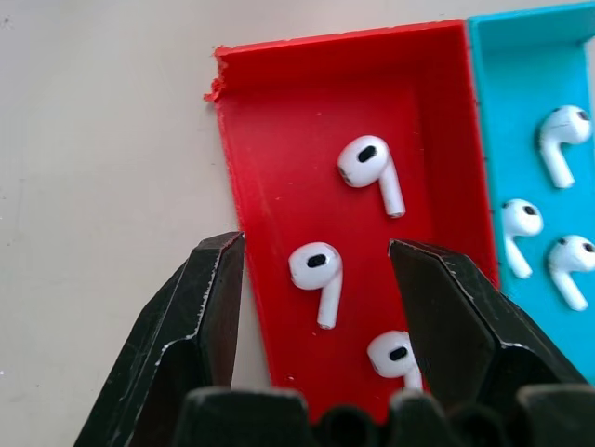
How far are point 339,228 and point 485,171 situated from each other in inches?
1.95

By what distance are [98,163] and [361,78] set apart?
0.09 m

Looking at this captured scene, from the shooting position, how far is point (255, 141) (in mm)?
124

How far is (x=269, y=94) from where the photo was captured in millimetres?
123

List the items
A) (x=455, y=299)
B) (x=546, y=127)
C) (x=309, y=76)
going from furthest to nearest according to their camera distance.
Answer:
1. (x=546, y=127)
2. (x=309, y=76)
3. (x=455, y=299)

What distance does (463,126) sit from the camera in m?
0.11

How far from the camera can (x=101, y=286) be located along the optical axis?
12.0cm

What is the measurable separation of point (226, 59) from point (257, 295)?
0.246 ft

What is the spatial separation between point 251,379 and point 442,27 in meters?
0.12

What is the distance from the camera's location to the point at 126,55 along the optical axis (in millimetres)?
118

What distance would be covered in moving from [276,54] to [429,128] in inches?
2.41

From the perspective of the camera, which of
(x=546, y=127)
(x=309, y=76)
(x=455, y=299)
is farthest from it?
(x=546, y=127)

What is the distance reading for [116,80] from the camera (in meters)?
0.12

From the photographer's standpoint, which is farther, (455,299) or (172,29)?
(172,29)

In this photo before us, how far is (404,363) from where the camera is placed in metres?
0.13

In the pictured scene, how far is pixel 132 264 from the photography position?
12.2 centimetres

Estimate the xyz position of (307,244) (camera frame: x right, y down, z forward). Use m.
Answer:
(0.005, 0.008, 0.125)

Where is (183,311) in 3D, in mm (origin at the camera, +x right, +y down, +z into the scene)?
(-19, 16, 65)

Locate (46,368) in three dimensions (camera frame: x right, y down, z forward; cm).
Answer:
(-8.0, 4.8, 11.8)

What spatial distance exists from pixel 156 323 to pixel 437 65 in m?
0.11

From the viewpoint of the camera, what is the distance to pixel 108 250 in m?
0.12

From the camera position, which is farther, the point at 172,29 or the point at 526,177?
the point at 526,177

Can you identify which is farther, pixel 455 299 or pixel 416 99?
pixel 416 99
